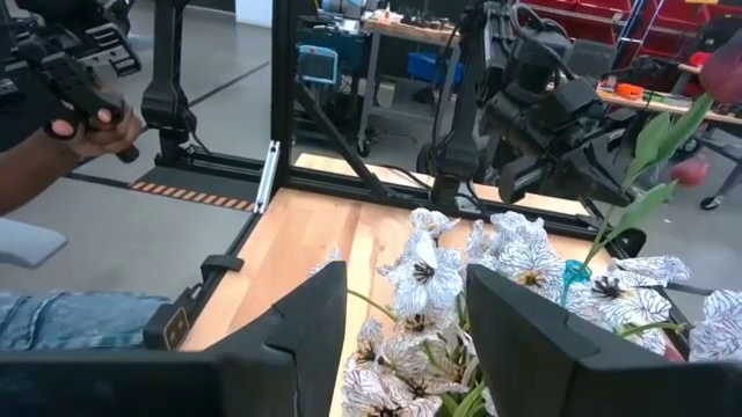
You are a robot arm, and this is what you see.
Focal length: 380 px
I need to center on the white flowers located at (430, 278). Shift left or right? For the white flowers located at (430, 278), it's right.
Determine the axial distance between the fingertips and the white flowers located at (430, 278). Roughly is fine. 5 centimetres or so.
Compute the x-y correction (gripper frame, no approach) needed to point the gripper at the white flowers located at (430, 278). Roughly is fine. Go 1 centimetre to the right and 3 centimetres down.
